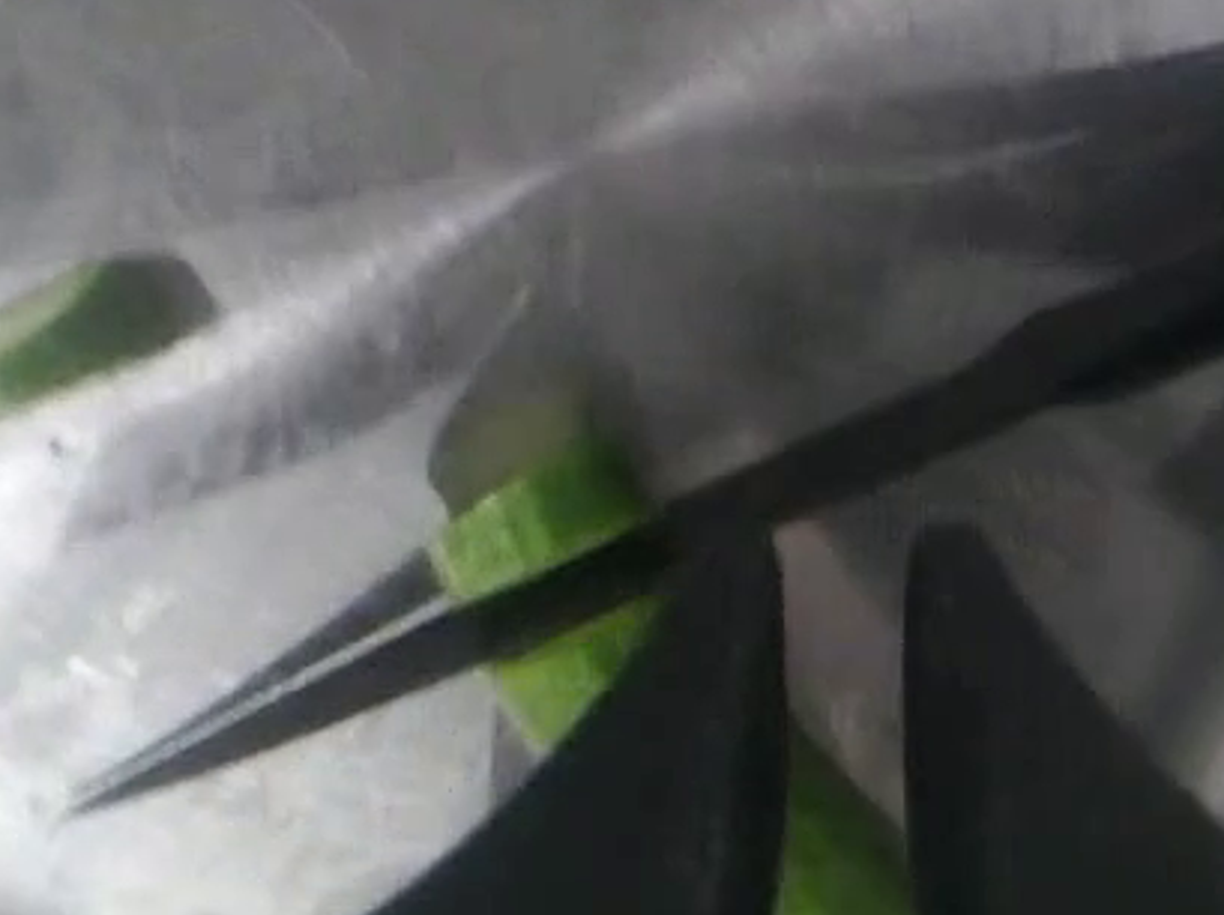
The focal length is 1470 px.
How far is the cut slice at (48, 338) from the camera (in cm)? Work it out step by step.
Real size ~ 1.1 cm
Edge pixels: (29, 291), (70, 388)
Size in pixels = sqrt((70 - 29)**2 + (388 - 291)**2) = 105 px
Distance from the camera = focal length * real size / size in pixels = 1470 * 1.1 / 105 = 15.4 cm
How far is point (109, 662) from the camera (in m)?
0.16
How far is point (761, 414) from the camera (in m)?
0.19
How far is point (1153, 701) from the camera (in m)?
0.20
